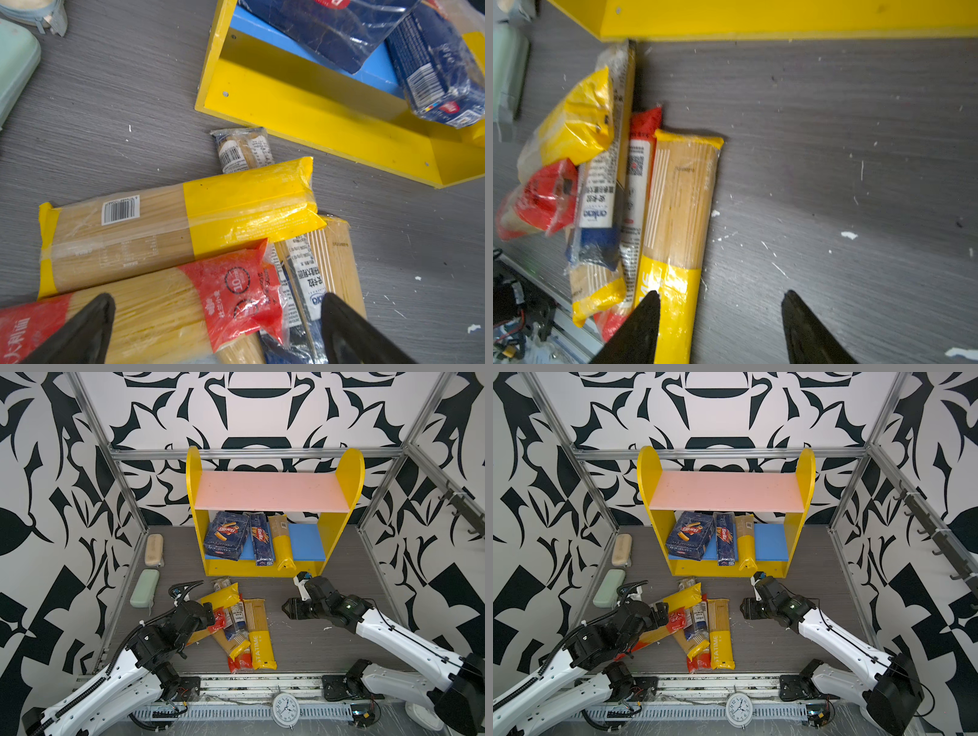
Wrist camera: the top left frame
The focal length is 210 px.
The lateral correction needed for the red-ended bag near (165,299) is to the left.
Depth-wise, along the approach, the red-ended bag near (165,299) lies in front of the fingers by 60 mm.
